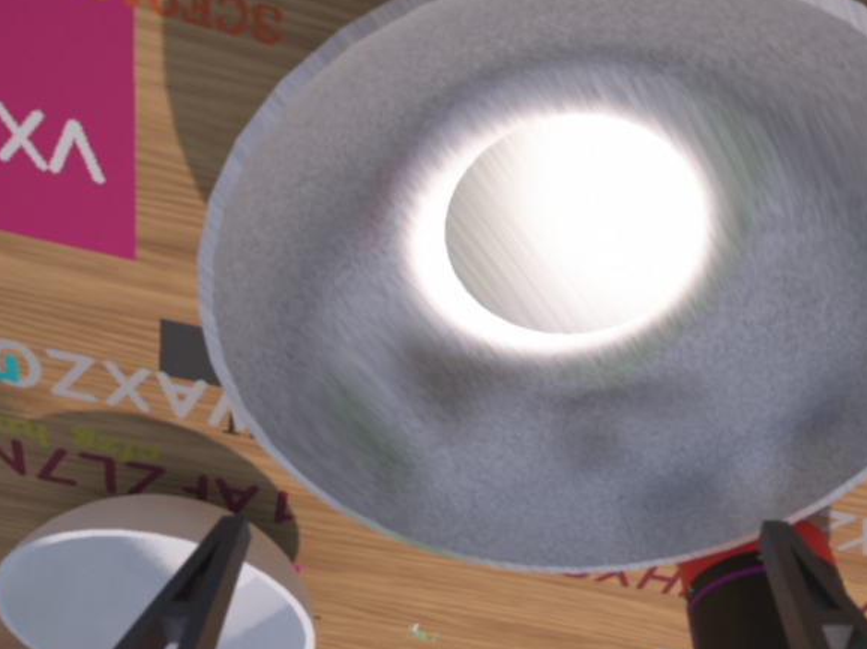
For alignment with the bowl near <597, 267>, the direction of travel is right.
Relative to the jaws, the side-to-side position of the bowl near <123, 574> is 14.3cm to the left.
In the left-right direction, point <120, 402> is displaced from the claw by 12.0cm to the left.
